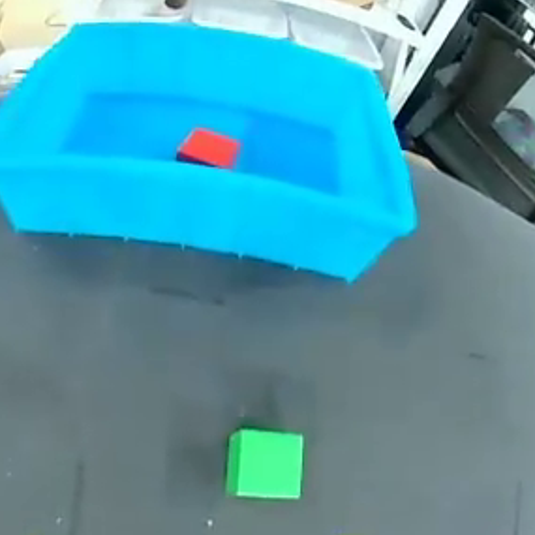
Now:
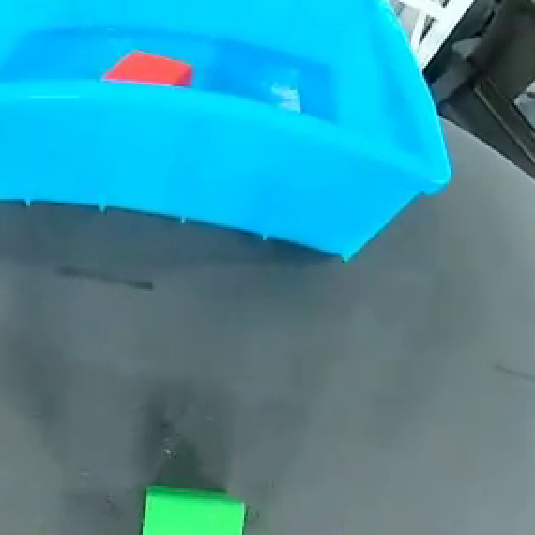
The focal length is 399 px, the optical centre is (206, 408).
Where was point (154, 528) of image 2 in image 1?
[245, 450]
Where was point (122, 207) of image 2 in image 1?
[195, 247]
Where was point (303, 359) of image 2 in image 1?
[325, 350]
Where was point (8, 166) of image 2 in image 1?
[117, 212]
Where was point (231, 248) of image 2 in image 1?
[273, 277]
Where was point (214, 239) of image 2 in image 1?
[261, 270]
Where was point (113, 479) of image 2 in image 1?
[203, 433]
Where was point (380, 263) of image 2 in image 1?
[373, 284]
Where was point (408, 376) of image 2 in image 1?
[398, 361]
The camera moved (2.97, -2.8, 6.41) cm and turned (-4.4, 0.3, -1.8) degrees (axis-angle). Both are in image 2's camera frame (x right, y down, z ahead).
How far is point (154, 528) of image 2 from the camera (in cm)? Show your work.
In image 1: (245, 450)
Lens distortion: small
With the camera's turn undone = (245, 450) rotated by (4.4, -0.3, 1.8) degrees = (242, 420)
Parallax in y = 420 - 528 = -108 px
Pixels from centre = 420 - 408 = 12 px
Depth = (focal length · move down - pixels from centre · move ahead) / parallax = (399 · (-2.8) - 12 · 6.41) / (-108) = (-1117.2 - 76.92) / (-108) = -1194.12 / (-108) = 11.1 cm
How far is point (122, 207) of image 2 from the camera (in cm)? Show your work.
In image 1: (195, 247)
Lens distortion: too large to triangulate
Estimated depth ≈ 14.5 cm
